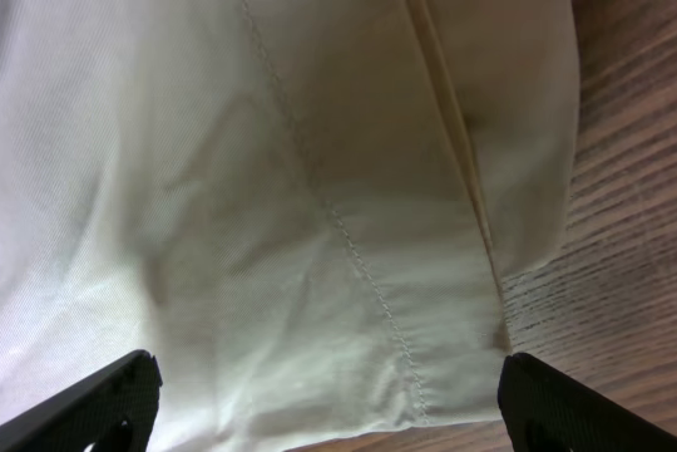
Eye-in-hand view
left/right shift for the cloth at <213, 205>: 3.0 cm left
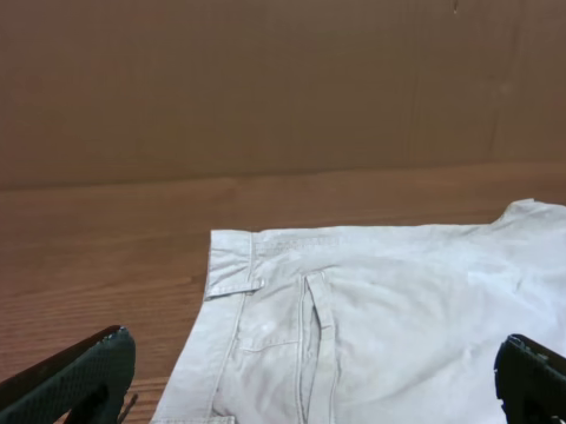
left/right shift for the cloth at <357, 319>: 3.2 cm right
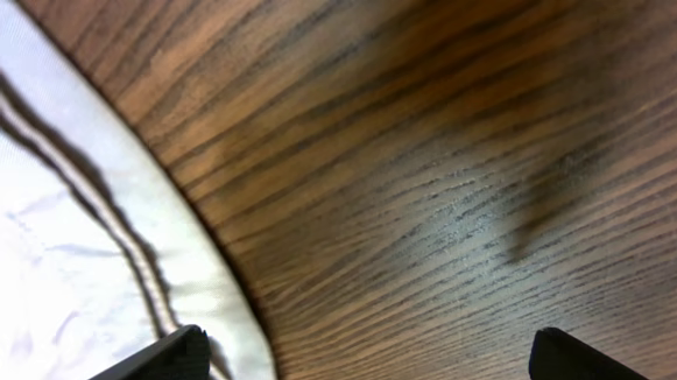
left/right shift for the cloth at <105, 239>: 9.0 cm left
